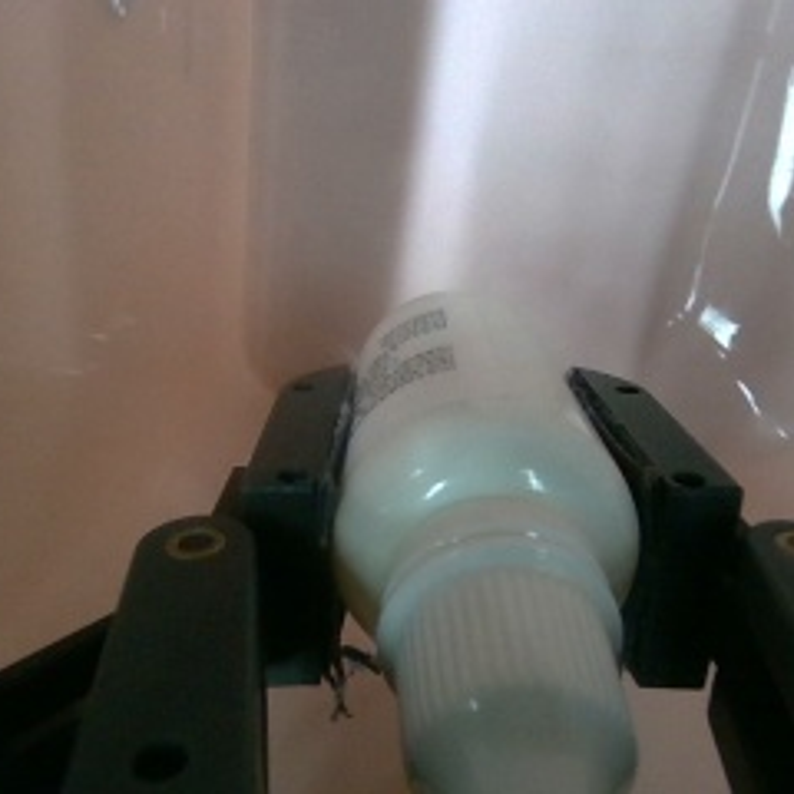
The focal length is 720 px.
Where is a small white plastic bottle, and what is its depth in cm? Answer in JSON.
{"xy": [487, 544], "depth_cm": 6.7}
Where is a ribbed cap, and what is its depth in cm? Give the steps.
Location: (497, 640)
Endpoints: (395, 679), (620, 679)
Apparent span = 620 - 395 = 225 px
Real span: about 1.9 cm
Depth = focal length * real span / apparent span = 720 * 1.9 / 225 = 6.1 cm
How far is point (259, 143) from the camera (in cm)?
15.6
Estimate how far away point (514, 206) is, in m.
0.159
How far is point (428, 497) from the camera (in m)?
0.074
